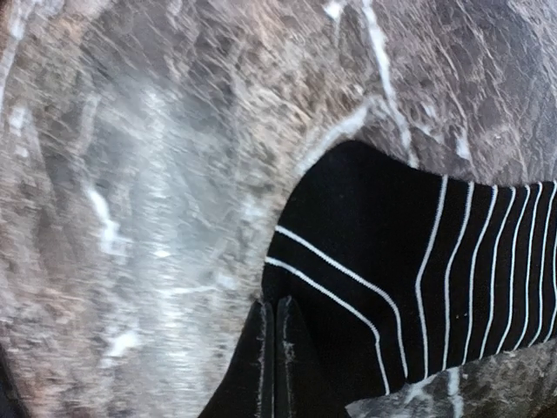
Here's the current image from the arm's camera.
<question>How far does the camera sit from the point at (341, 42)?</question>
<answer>3.7 inches</answer>
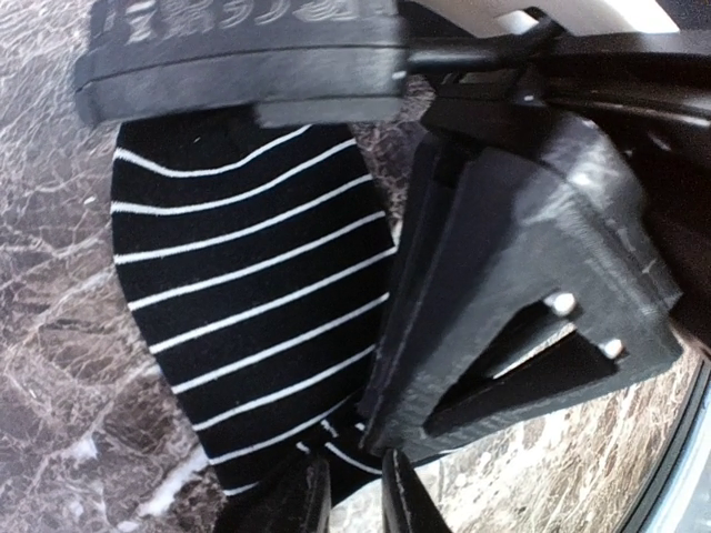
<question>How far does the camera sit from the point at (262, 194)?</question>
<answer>4.0 inches</answer>
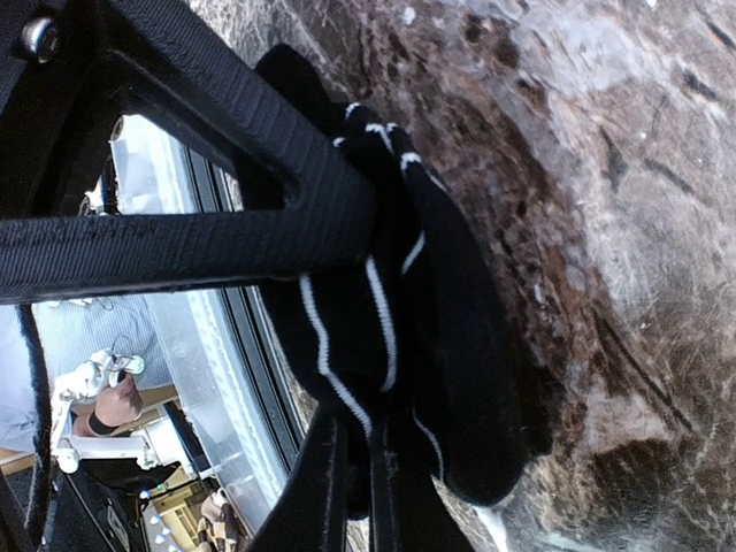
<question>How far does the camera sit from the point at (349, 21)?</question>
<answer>2.7 inches</answer>
